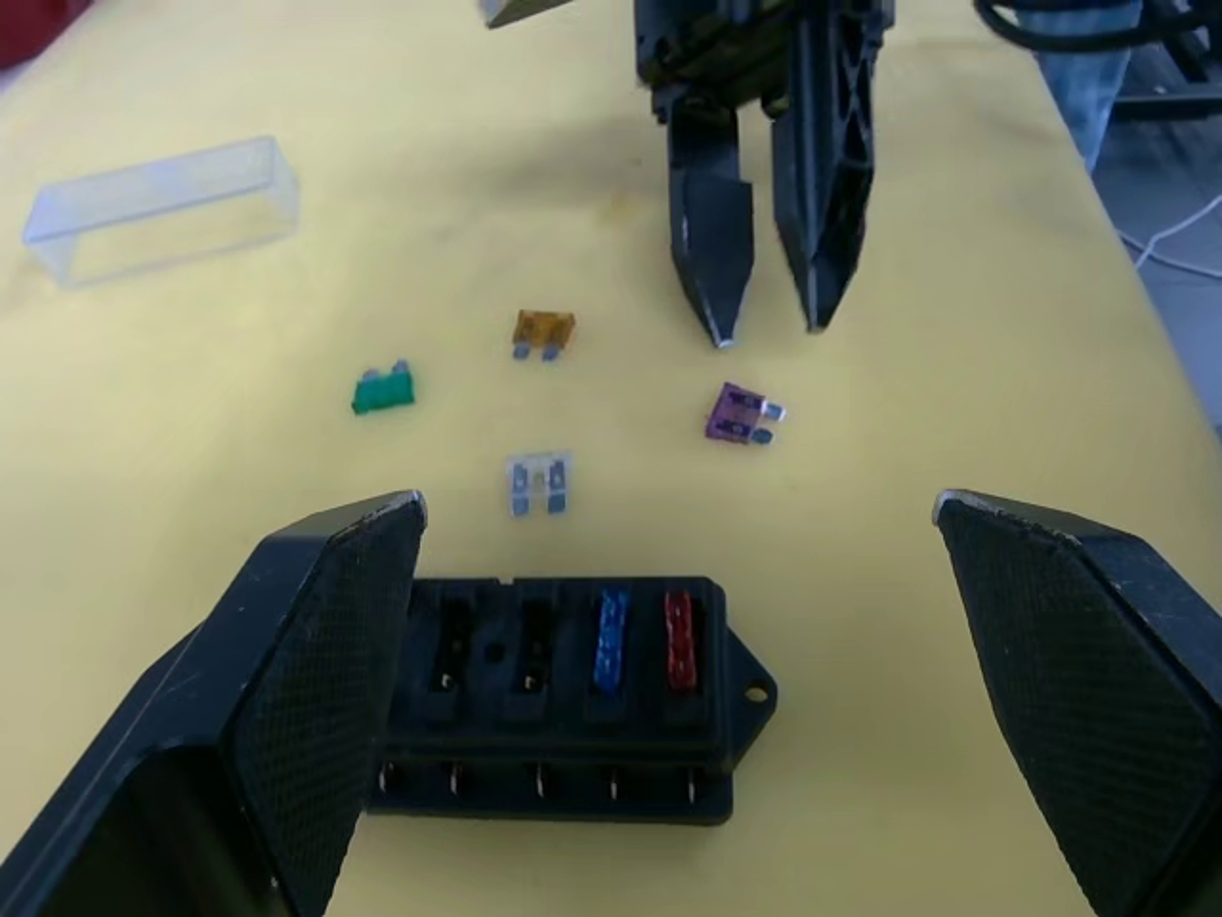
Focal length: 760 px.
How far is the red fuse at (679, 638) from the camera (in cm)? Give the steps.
True size ≈ 1.9 cm
Edges: (676, 590), (683, 691)
Size in pixels = sqrt((683 - 676)^2 + (691 - 590)^2) = 101 px
Depth = focal length * true size / size in pixels = 760 * 1.9 / 101 = 14.3 cm
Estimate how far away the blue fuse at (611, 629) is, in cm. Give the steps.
True size ≈ 2.1 cm
Edges: (606, 692), (615, 589)
Size in pixels = sqrt((615 - 606)^2 + (692 - 589)^2) = 103 px
Depth = focal length * true size / size in pixels = 760 * 2.1 / 103 = 15.5 cm
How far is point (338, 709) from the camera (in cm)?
7.4
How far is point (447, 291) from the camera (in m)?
0.270
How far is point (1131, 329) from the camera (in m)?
0.220
